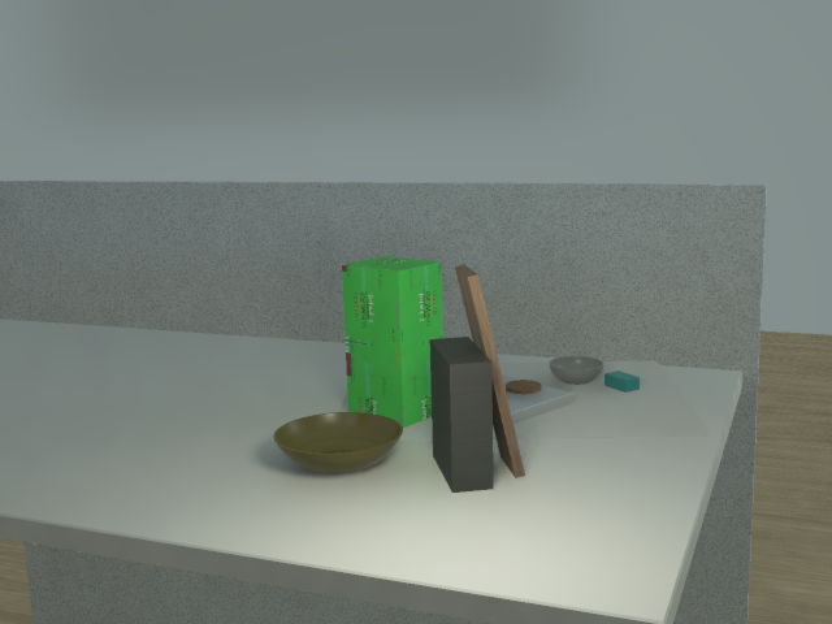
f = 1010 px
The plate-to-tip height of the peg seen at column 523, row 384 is 0.006 m.
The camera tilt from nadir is 78°.
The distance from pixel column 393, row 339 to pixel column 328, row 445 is 0.164 m.
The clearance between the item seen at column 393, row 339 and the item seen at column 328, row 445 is 0.067 m.
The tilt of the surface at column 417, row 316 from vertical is 0°.
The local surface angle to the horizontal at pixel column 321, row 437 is 43°.
